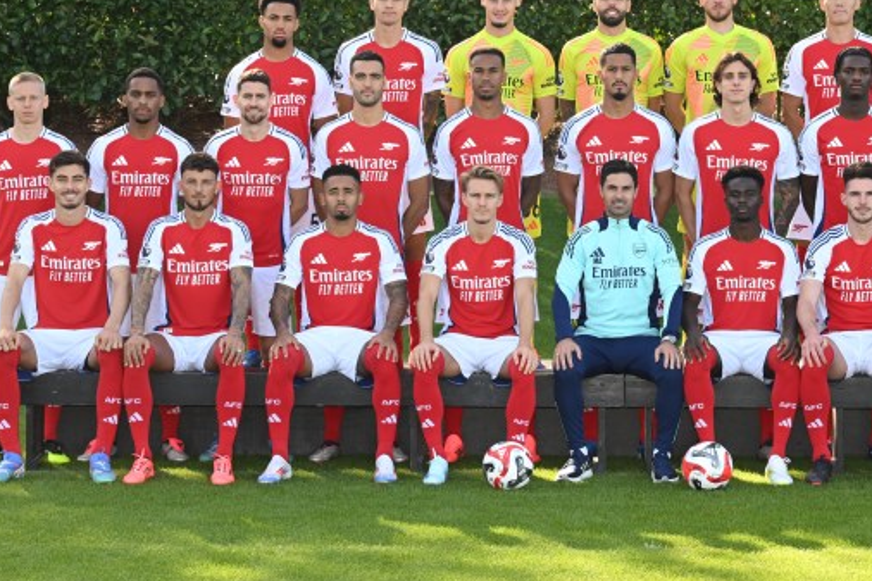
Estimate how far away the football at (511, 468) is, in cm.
714.5
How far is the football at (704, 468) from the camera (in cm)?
714.1
